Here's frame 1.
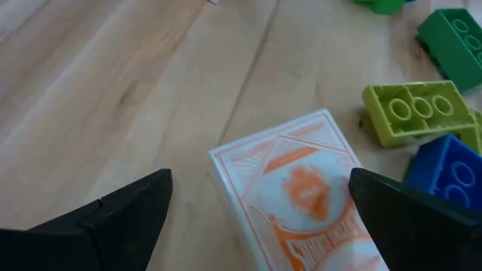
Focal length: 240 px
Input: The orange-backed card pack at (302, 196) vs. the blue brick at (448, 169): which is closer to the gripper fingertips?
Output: orange-backed card pack
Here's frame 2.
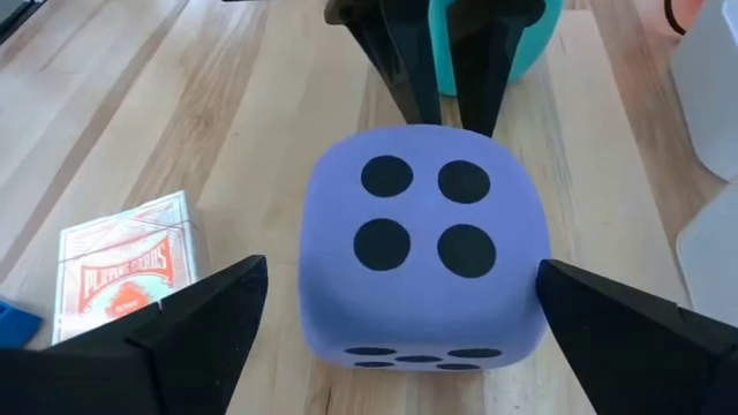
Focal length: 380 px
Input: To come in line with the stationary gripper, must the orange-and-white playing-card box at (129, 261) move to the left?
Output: no
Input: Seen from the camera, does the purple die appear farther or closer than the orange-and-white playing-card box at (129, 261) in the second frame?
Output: closer
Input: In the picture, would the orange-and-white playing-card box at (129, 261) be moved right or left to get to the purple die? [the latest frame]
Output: right
